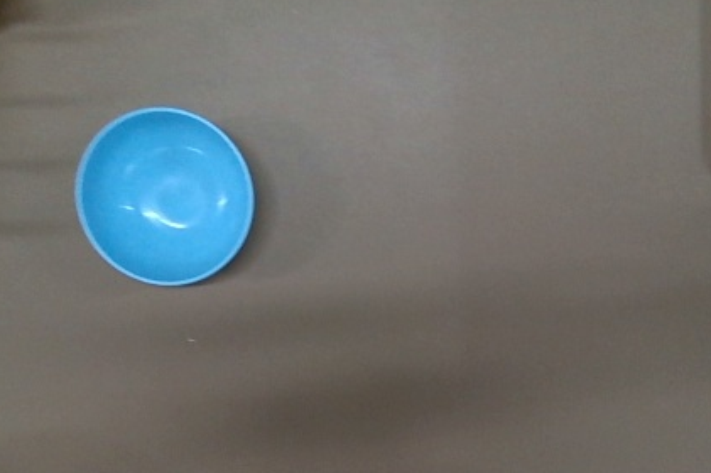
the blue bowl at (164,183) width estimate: 14 cm
